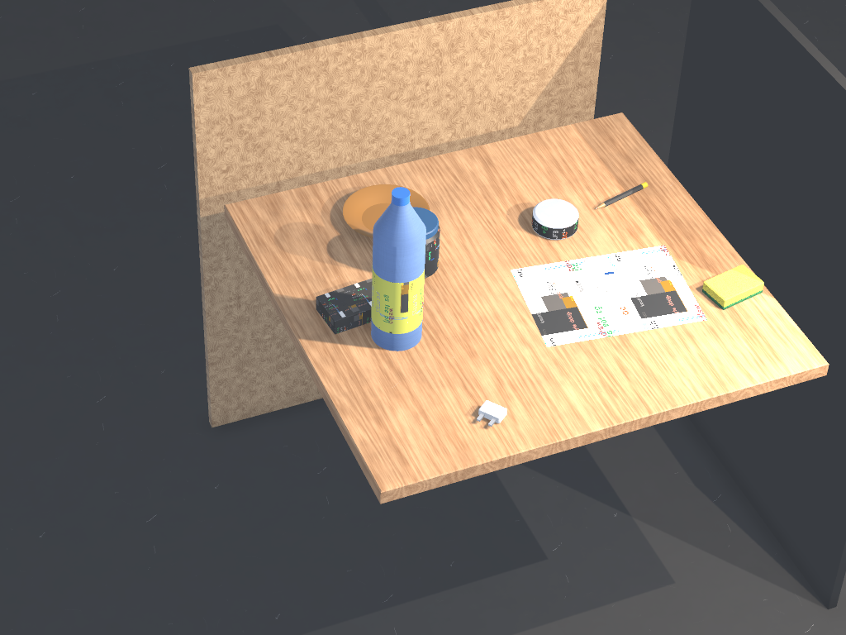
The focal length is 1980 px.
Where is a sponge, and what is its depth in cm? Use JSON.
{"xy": [733, 287], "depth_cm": 350.2}
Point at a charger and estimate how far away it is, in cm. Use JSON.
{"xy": [491, 412], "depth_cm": 326.1}
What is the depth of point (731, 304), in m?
3.497
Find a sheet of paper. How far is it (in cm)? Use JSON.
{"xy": [607, 295], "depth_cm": 351.2}
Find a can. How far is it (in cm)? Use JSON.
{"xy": [555, 219], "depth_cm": 361.1}
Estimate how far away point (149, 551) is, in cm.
395.8
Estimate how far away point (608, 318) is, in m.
3.466
